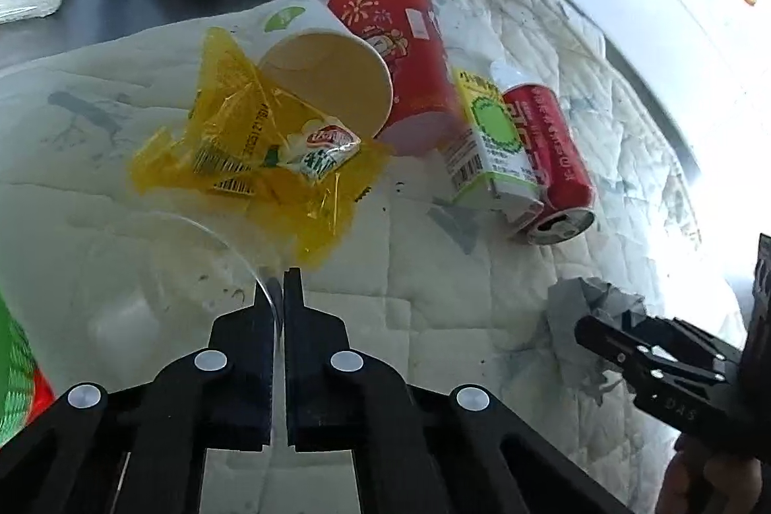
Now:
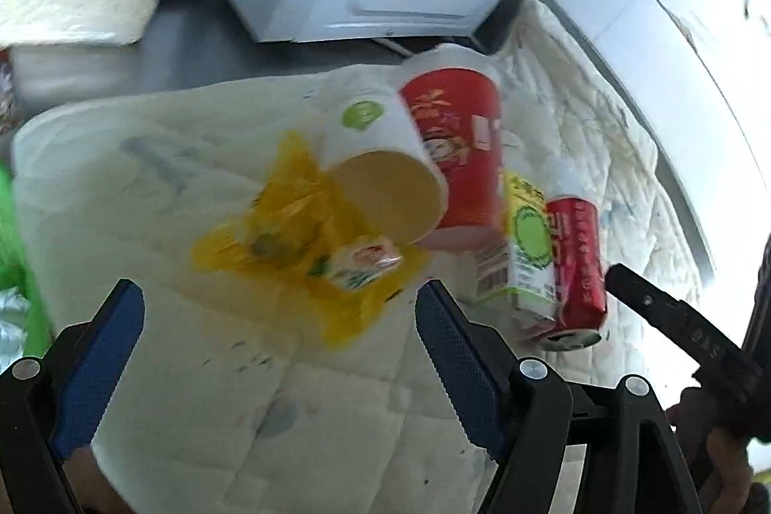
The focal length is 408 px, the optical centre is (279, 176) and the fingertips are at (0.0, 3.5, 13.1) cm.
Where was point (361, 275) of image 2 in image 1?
[319, 154]
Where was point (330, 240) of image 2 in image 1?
[276, 131]
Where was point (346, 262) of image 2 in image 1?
[299, 147]
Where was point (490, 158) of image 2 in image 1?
[432, 46]
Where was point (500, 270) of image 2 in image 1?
[471, 159]
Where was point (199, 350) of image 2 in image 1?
[162, 295]
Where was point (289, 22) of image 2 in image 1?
out of view
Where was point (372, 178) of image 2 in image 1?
[306, 65]
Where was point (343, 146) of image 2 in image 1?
[270, 41]
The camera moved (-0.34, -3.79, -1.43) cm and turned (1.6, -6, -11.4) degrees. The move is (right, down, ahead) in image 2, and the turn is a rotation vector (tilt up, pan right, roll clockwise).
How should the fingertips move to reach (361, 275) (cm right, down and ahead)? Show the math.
Same point in image 1: (319, 154)
Lens distortion: small
Without the rotation = (319, 154) rotated by (-1.6, 6, 11.4) degrees = (365, 178)
Parallax in y = 178 - 275 = -97 px
Pixels from centre = 178 - 176 = 2 px
Depth = (focal length · move down - pixels from centre · move ahead) / parallax = (408 · (-3.79) - 2 · (-1.43)) / (-97) = (-1546.32 - (-2.86)) / (-97) = -1543.46 / (-97) = 15.9 cm
Right of the camera = (x - centre x) · depth / focal length = (361 - 279) · 15.9 / 408 = 3.2 cm
Down from the camera = (y - centre y) · depth / focal length = (275 - 176) · 15.9 / 408 = 3.9 cm
Offset = (right, down, depth) - fingertips = (3.2, 3.9, 15.9) - (0.0, 3.5, 13.1) = (3.2, 0.4, 2.8) cm
Would the fingertips close on that exact spot? no
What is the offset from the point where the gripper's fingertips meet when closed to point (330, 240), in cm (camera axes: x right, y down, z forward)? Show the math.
Same point in image 1: (276, 131)
Lens distortion: small
Without the rotation = (276, 131) rotated by (-1.6, 6, 11.4) degrees = (326, 147)
Parallax in y = 147 - 240 = -93 px
Pixels from centre = 147 - 176 = -29 px
Depth = (focal length · move down - pixels from centre · move ahead) / parallax = (408 · (-3.79) - (-29) · (-1.43)) / (-93) = (-1546.32 - 41.47) / (-93) = -1587.79 / (-93) = 17.1 cm
Right of the camera = (x - centre x) · depth / focal length = (330 - 279) · 17.1 / 408 = 2.1 cm
Down from the camera = (y - centre y) · depth / focal length = (240 - 176) · 17.1 / 408 = 2.7 cm
Offset = (right, down, depth) - fingertips = (2.1, 2.7, 17.1) - (0.0, 3.5, 13.1) = (2.1, -0.8, 4.0) cm
Would the fingertips close on that exact spot? no
